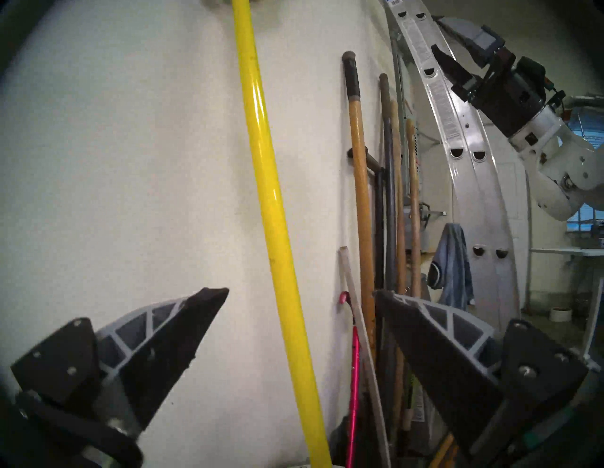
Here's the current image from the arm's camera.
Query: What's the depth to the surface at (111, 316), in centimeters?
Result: The depth is 22.0 cm.
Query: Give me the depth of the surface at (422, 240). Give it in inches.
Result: Its depth is about 101.5 in.
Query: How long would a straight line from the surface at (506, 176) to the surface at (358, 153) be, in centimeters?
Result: roughly 261.1 cm
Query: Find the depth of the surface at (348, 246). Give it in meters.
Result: The camera is 0.681 m from the surface at (348, 246).
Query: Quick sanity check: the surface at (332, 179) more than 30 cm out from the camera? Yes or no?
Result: Yes
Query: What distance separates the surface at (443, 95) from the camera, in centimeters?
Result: Looks like 66.7 cm.
